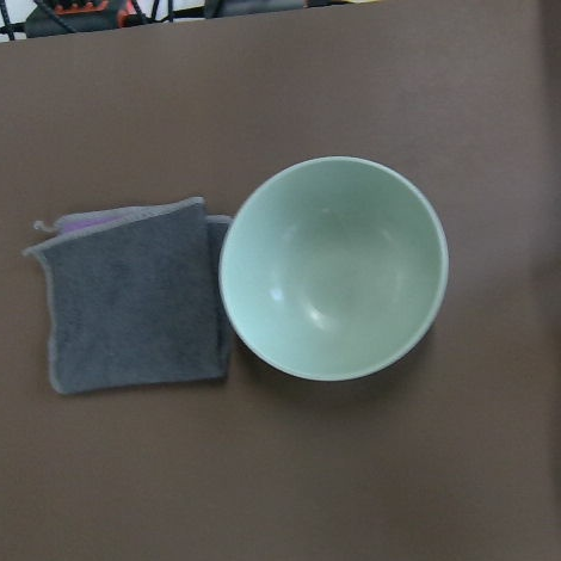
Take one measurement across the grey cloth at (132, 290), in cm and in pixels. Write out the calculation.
Actual size ≈ 12.6 cm
Edge pixels: (124, 207), (142, 384)
Size in the image = √((142 - 124)² + (384 - 207)²) = 178 px
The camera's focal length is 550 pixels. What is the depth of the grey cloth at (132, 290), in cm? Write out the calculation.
Depth = focal length × actual size / size in the image = 550 × 12.6 / 178 = 38.9 cm
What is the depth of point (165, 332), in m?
0.377
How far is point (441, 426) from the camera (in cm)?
35.7
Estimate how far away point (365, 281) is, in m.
0.376
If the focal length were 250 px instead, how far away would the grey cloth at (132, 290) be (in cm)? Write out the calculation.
Depth = focal length × actual size / size in the image = 250 × 12.6 / 178 = 17.7 cm
